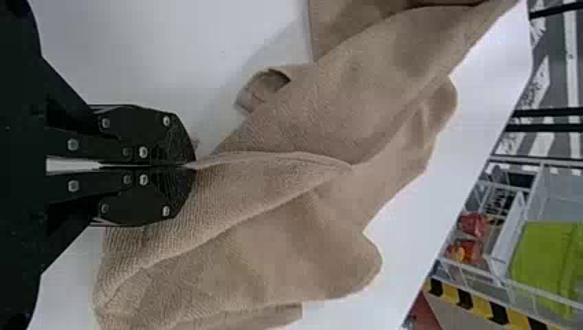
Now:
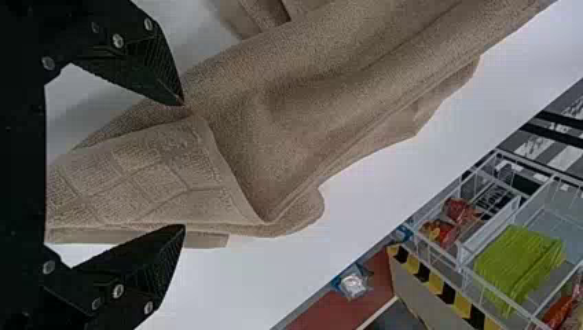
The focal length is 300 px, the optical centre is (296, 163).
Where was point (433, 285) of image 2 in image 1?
[480, 309]
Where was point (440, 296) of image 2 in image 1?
[493, 319]
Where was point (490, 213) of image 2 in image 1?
[502, 217]
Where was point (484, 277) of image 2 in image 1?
[527, 283]
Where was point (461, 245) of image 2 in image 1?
[489, 257]
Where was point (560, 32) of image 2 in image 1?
[496, 53]
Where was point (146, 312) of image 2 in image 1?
out of view
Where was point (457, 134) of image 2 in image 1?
[453, 157]
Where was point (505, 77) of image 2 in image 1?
[472, 99]
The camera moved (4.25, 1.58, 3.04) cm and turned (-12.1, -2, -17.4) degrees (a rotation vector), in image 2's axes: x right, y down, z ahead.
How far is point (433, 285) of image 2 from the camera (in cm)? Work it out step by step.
Match in image 1: (480, 309)
Lens distortion: small
Corrected for the turn = (480, 309) rotated by (12.1, 2, 17.4) degrees = (437, 284)
Disparity in x = 437 − 433 = 4 px, too small to triangulate
Estimated depth ≈ 193.7 cm
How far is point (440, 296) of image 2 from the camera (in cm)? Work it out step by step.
Match in image 1: (493, 319)
Lens distortion: small
Corrected for the turn = (493, 319) rotated by (12.1, 2, 17.4) degrees = (445, 296)
Disparity in x = 445 − 440 = 5 px, too small to triangulate
Estimated depth ≈ 189.1 cm
